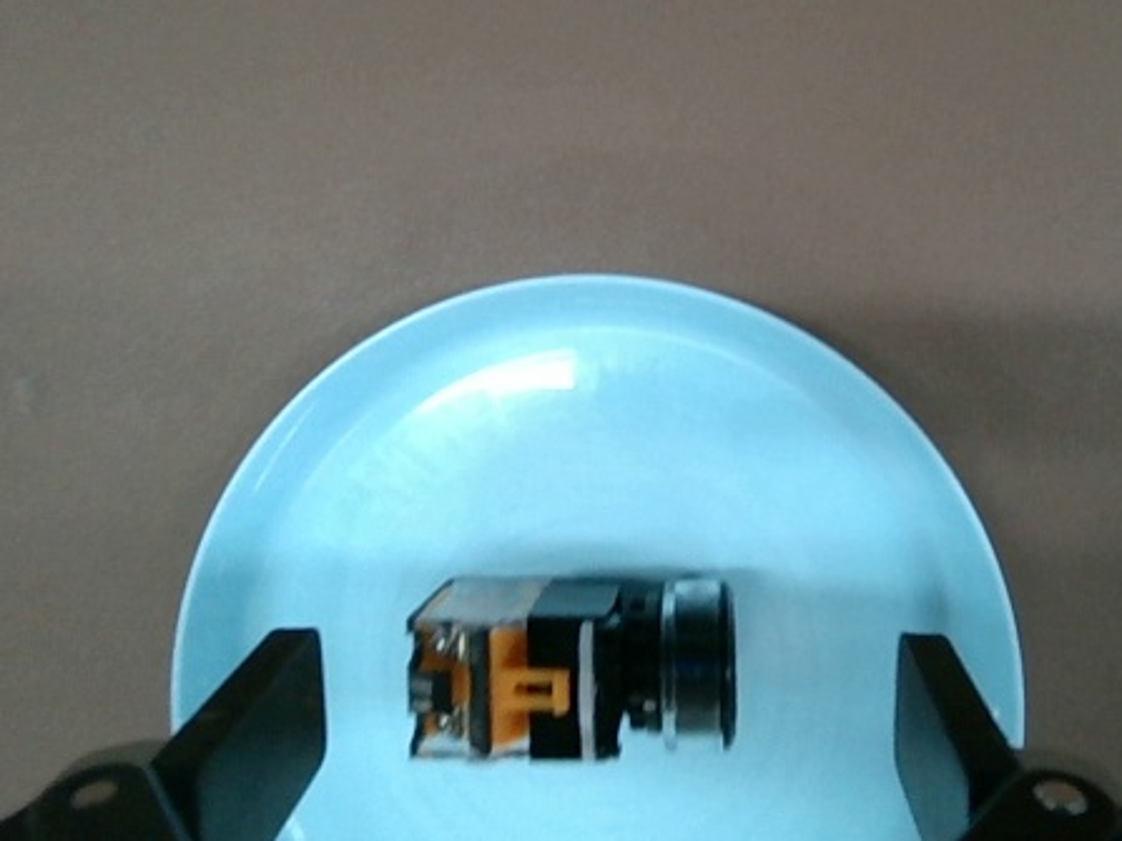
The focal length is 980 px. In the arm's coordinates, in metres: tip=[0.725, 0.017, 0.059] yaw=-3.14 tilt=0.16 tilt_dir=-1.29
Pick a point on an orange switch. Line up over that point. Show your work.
Orange switch: at (573, 669)
Where the gripper would land: (627, 638)
Gap right in the picture ≈ -0.010 m
Gap up in the picture ≈ -0.005 m
Picture right, in the arm's axes = (cos(yaw), sin(yaw)) = (cos(-3.14), sin(-3.14)) = (-1.000, -0.002)
Picture up, in the arm's axes = (-sin(yaw), cos(yaw)) = (0.002, -1.000)
Move = gap right · picture right + gap up · picture up = -0.010 · (-1.000, -0.002) + (-0.005) · (0.002, -1.000) = (0.010, 0.005) m
Goal = tip + move = (0.725, 0.017) + (0.010, 0.005) = (0.735, 0.022) m
Distance to move = √(0.010² + 0.005²) = 0.011 m
Lined up before moving (within 0.02 m)? 0.011 < 0.02, so yes
